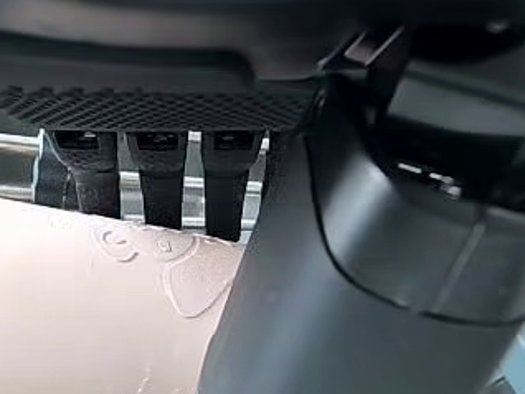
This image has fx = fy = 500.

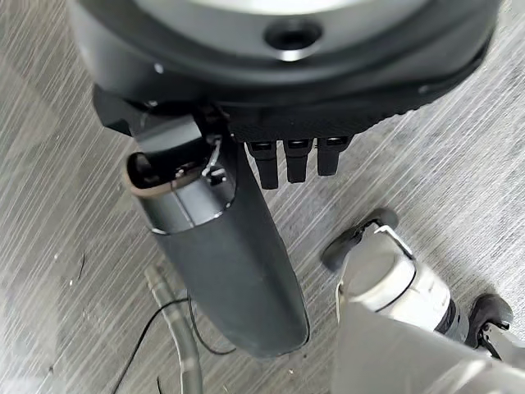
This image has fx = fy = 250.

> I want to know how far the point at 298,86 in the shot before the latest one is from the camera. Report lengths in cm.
That's 7.7 centimetres.
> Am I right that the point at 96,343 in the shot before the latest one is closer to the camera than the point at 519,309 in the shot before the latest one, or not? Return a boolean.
False
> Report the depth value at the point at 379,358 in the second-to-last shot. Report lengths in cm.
6.8 centimetres, roughly.
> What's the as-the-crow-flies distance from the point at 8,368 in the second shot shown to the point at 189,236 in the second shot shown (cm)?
approx 138.7 centimetres
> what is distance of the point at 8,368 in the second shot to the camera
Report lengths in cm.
That's 90.4 centimetres.
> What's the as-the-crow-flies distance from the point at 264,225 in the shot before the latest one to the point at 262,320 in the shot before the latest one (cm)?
roughly 1.5 centimetres
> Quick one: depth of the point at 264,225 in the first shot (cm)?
Depth: 7.6 centimetres.
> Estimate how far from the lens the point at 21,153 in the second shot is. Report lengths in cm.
It's 84.0 centimetres away.
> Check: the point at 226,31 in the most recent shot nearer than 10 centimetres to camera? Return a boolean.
True
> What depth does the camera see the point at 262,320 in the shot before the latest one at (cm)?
Somewhere near 7.6 centimetres.
